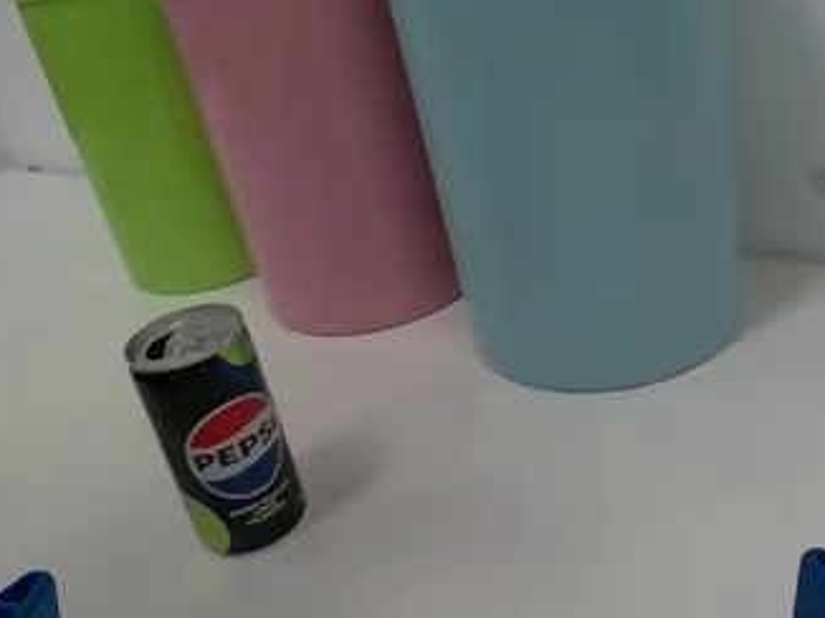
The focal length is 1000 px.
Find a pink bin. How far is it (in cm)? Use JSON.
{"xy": [299, 74], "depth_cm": 52.7}
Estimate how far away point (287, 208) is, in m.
0.570
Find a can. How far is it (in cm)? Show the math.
Position in the image: (203, 388)
Opposite edges: (176, 313), (257, 548)
Span in pixels = √((257 − 176)² + (548 − 313)²) = 249 px
Real span ≈ 11.0 cm
Distance from the camera = focal length × real span / span in pixels = 1000 × 11.0 / 249 = 44.2 cm
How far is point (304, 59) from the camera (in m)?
0.523
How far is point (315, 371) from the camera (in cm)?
58.0
